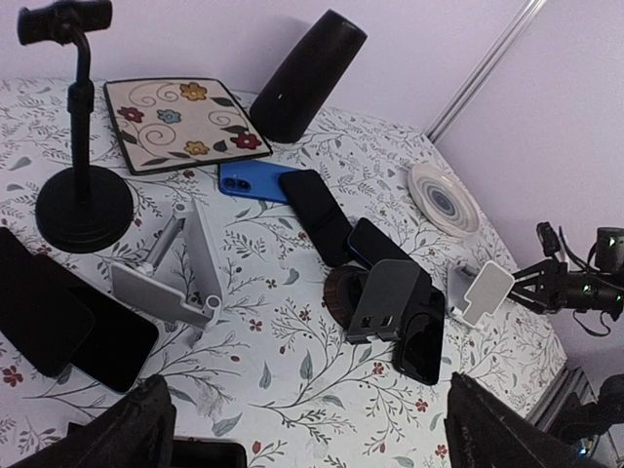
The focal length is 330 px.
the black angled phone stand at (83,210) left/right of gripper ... left
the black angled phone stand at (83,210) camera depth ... 284 millimeters
